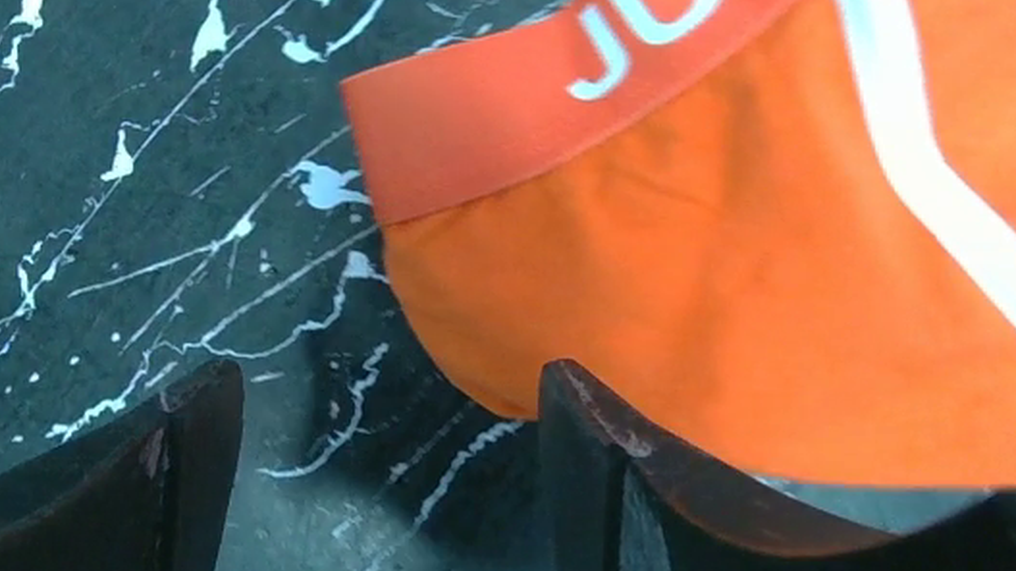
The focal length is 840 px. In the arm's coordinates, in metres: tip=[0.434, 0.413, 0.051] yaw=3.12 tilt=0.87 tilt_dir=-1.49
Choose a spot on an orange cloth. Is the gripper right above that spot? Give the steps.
Orange cloth: at (669, 228)
Going straight down, the gripper lands at: (407, 357)
Offset right in the picture ~ 0.051 m
Offset up in the picture ~ 0.026 m
Picture right, in the arm's axes = (cos(yaw), sin(yaw)) = (cos(3.12), sin(3.12)) = (-1.000, 0.022)
Picture up, in the arm's axes = (-sin(yaw), cos(yaw)) = (-0.022, -1.000)
Move = offset right * picture right + offset up * picture up = 0.051 * (-1.000, 0.022) + 0.026 * (-0.022, -1.000) = (-0.052, -0.025) m
New position = tip + move = (0.434, 0.413) + (-0.052, -0.025) = (0.382, 0.388) m
Distance to move = sqrt((-0.052)**2 + (-0.025)**2) = 0.058 m
Lined up (within 0.02 m)? 0.058 >= 0.02, so no
